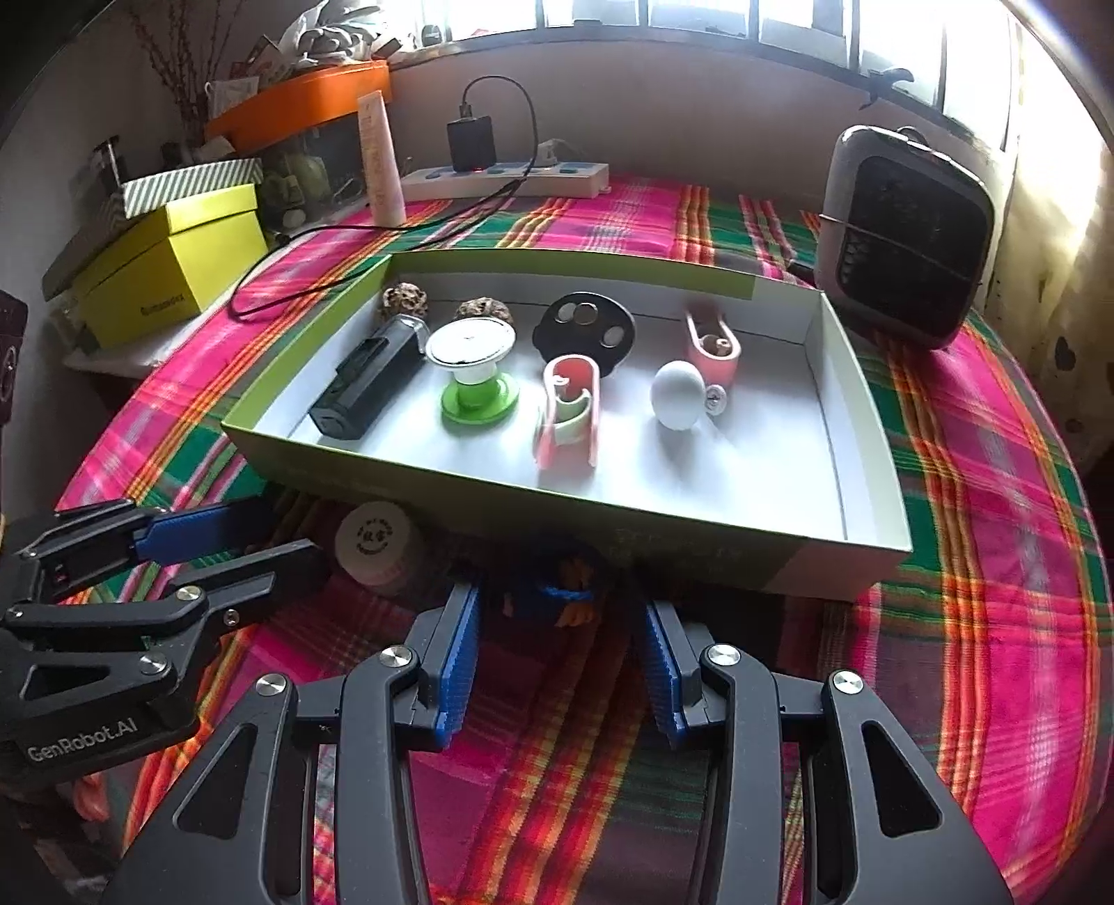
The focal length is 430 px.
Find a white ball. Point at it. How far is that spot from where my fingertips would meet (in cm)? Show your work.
Where the fingertips would meet: at (557, 584), depth ≈ 12.9 cm
White ball: at (679, 384), depth ≈ 14.9 cm
Forward = object depth - fingertip depth = 14.9 - 12.9 = 2.0 cm
Right of the fingertips ≈ 4.4 cm
Down from the fingertips ≈ -6.6 cm
Total distance = √(forward² + right² + down²) = √(2.0² + 4.4² + (-6.6)²) = 8.2 cm
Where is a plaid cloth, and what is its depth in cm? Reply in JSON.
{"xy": [570, 765], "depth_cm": 9.5}
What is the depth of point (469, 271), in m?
0.218
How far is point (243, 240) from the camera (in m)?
0.341
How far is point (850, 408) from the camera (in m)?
0.138
